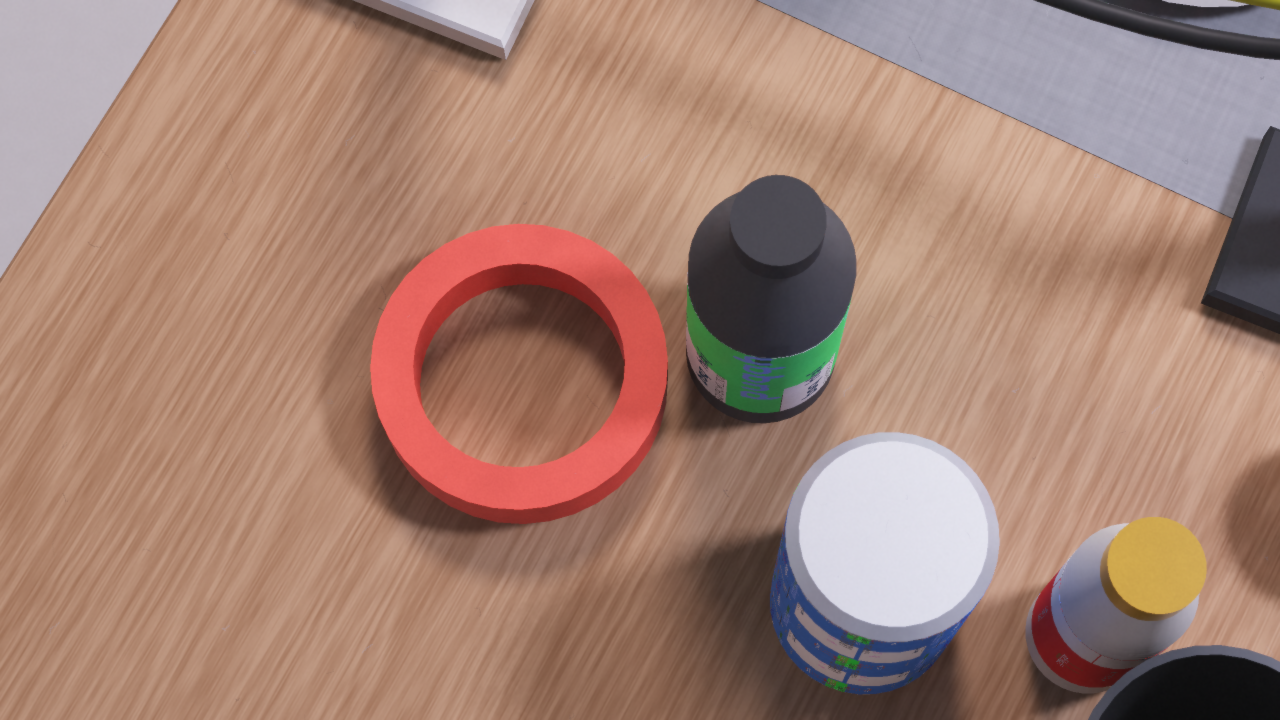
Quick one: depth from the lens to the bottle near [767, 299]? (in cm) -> ~73.2 cm
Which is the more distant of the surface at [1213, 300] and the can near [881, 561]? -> The surface at [1213, 300]
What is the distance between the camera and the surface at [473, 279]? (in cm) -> ~83.9 cm
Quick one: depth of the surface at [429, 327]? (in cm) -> ~84.1 cm
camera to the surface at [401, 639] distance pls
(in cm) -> ~82.2 cm
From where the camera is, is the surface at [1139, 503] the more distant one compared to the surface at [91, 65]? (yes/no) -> No
